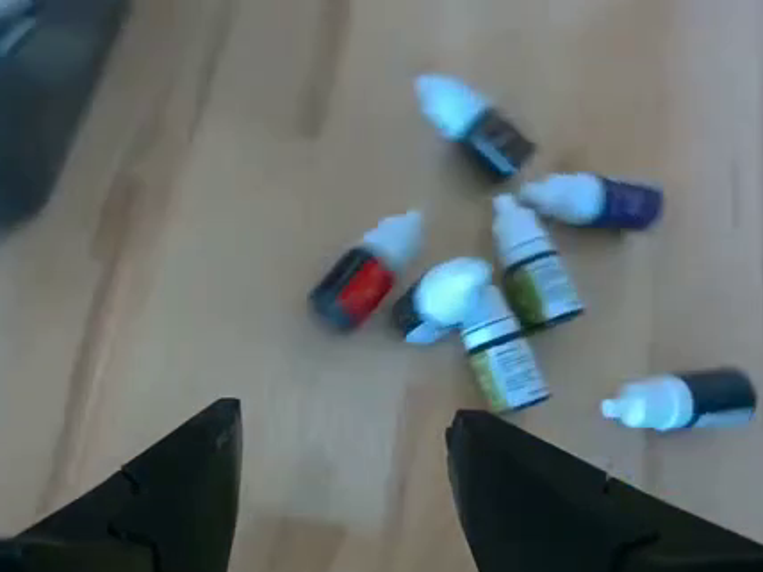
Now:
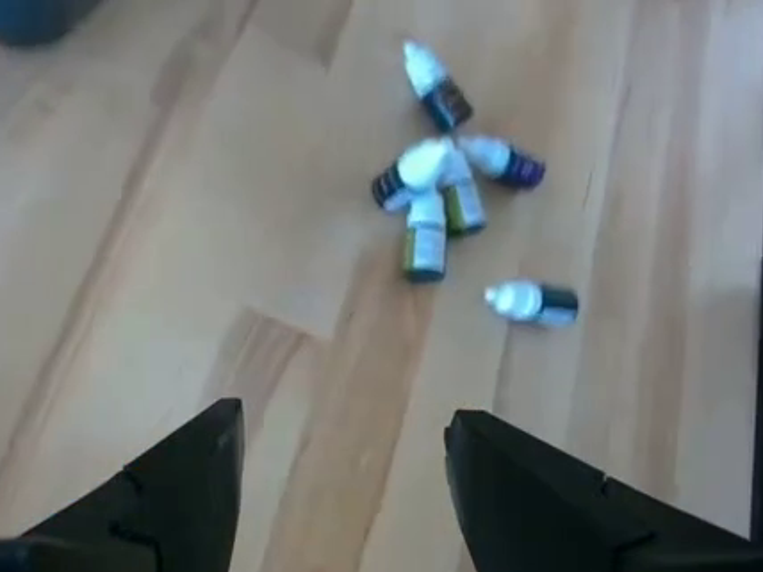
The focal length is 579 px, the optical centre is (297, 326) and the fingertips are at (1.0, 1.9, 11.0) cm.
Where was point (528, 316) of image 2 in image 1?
[676, 424]
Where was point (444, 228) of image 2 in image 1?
[520, 330]
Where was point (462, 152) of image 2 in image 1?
[529, 208]
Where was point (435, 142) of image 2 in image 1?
[485, 207]
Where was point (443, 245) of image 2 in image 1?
[529, 359]
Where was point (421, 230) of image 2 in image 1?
[493, 350]
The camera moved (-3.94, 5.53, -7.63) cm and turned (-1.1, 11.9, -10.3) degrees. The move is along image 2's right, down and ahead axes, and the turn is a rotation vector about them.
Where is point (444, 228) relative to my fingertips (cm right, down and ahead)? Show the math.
In image 1: (520, 330)
Lens distortion: small
With the camera's turn undone = (520, 330) rotated by (1.1, -11.9, 10.3) degrees = (388, 346)
Disparity in y = 346 - 228 = 118 px
Pixels from centre = 346 - 326 = 20 px
Depth = (focal length * move down - pixels from centre * move ahead) / disparity = (579 * 5.53 - 20 * (-7.63)) / 118 = (3201.87 - (-152.6)) / 118 = 3354.47 / 118 = 28.4 cm
Right of the camera = (x - centre x) * depth / focal length = (444 - 297) * 28.4 / 579 = 7.2 cm
Down from the camera = (y - centre y) * depth / focal length = (228 - 326) * 28.4 / 579 = -4.8 cm
From the fingertips = (right, down, depth) - fingertips = (7.2, -4.8, 28.4) - (1.0, 1.9, 11.0) = (6.2, -6.7, 17.4) cm
Between the fingers? no
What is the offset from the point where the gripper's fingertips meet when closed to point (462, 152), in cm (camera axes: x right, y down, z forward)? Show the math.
In image 1: (529, 208)
Lens distortion: small
With the camera's turn undone = (529, 208) rotated by (1.1, -11.9, 10.3) degrees = (416, 235)
Disparity in y = 235 - 152 = 83 px
Pixels from centre = 235 - 326 = -91 px
Depth = (focal length * move down - pixels from centre * move ahead) / disparity = (579 * 5.53 - (-91) * (-7.63)) / 83 = (3201.87 - 694.33) / 83 = 2507.54 / 83 = 30.2 cm
Right of the camera = (x - centre x) * depth / focal length = (462 - 297) * 30.2 / 579 = 8.6 cm
Down from the camera = (y - centre y) * depth / focal length = (152 - 326) * 30.2 / 579 = -9.1 cm
From the fingertips = (right, down, depth) - fingertips = (8.6, -9.1, 30.2) - (1.0, 1.9, 11.0) = (7.6, -11.0, 19.2) cm
Between the fingers? no
